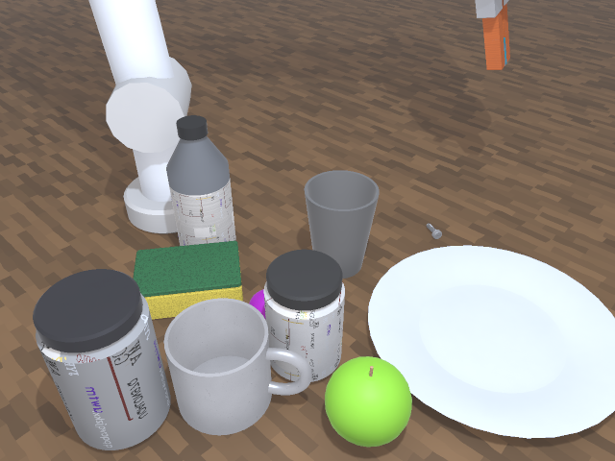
Q1. Which one's further back, the bottle seen at x=200, y=186 or the jar seen at x=306, y=310?
A1. That's the bottle.

Q2. For this image, is the mug seen at x=220, y=350 less than 40 cm away from the camera? Write 1 for yes and 0 for no.
A2. 0

Q3. Ranking the surface at x=324, y=23 and the surface at x=55, y=198 by distance from the camera, which comes out farther?
A3. The surface at x=324, y=23 lies farther out.

Q4. Compare the depth of the surface at x=226, y=326 and the surface at x=251, y=284; which is closer to the camera?
A4. Closer: the surface at x=226, y=326

Q5. Is distance camera to the surface at x=114, y=354 smaller than 84 cm? Write 1 for yes and 0 for no.
A5. 1

Q6. Please tell me the depth of the surface at x=241, y=372 as seen from the camera. A rough figure will do.
A6. 41 cm.

Q7. Depth of the surface at x=465, y=268 from the viewer? A rough figure will do.
A7. Somewhere near 60 cm.

